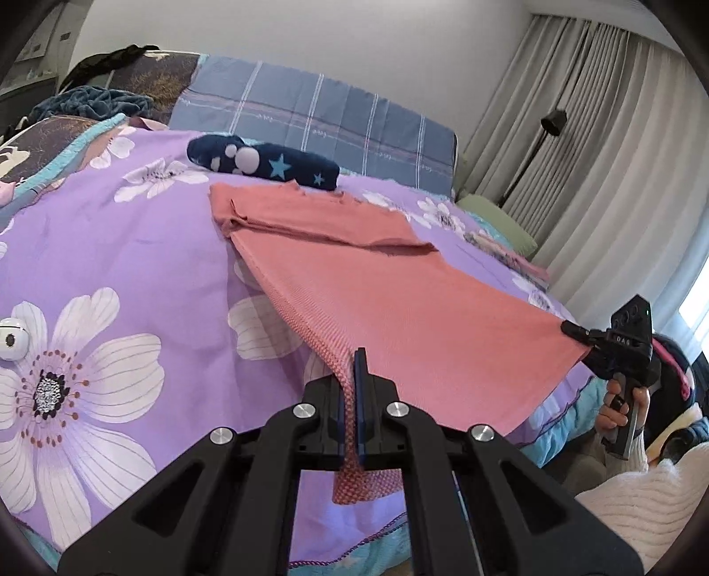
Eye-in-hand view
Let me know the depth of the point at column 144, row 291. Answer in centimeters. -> about 21.9 centimeters
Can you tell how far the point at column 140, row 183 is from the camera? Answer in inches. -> about 15.3 inches
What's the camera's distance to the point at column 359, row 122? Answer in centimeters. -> about 114.6 centimeters
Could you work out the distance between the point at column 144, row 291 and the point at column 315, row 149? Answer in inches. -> about 40.1 inches
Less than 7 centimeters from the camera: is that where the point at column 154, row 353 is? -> no
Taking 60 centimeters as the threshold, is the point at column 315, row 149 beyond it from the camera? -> yes
